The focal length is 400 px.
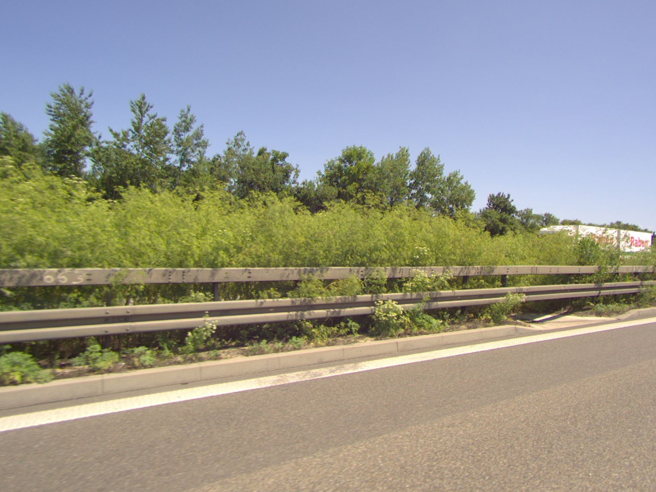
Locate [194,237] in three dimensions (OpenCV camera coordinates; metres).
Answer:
(-1.85, -0.11, 5.50)

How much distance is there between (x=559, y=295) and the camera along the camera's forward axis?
11.3 meters

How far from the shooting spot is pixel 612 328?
27.3 feet

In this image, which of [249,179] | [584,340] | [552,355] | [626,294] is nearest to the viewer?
[552,355]

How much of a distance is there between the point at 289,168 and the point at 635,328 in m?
31.1

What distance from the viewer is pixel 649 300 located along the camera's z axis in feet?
40.3

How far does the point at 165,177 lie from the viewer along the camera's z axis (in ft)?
96.6

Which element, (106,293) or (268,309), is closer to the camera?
(106,293)

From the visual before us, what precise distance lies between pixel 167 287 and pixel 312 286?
1.96 metres

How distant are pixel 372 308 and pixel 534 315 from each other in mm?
5656

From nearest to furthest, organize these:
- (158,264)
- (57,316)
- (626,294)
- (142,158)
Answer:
1. (57,316)
2. (158,264)
3. (626,294)
4. (142,158)

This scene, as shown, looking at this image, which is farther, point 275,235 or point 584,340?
point 584,340

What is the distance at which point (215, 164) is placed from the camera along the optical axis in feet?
105

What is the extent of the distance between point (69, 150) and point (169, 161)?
23.1ft

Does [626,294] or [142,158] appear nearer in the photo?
[626,294]

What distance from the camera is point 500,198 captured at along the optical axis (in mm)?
54644

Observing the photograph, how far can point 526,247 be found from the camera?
1055 cm

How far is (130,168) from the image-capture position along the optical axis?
31.5 meters

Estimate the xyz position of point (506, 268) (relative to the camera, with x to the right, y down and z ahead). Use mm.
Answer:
(3874, 484, 9072)

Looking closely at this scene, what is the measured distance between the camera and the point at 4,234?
13.7ft

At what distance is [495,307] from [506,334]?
140 centimetres

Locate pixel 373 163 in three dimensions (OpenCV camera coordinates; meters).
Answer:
(4.54, -7.90, 40.66)

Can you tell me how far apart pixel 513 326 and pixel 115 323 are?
6836 mm
